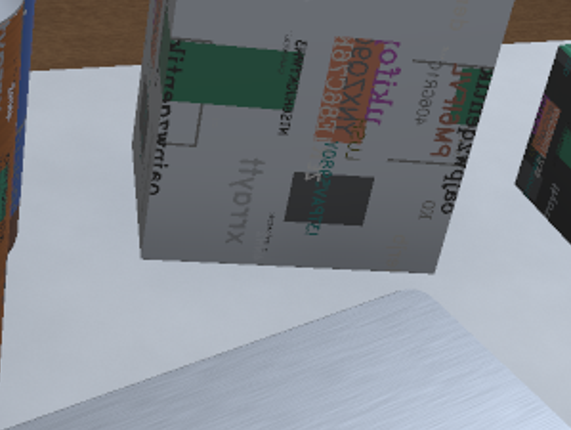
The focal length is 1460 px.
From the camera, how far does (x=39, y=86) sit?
1.837 feet

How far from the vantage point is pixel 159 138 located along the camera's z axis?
0.459 metres

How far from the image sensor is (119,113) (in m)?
0.555

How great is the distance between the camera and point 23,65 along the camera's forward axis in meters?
0.440

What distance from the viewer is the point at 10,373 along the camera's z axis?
436mm

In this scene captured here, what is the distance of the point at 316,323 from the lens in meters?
0.457

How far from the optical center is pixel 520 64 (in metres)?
0.640
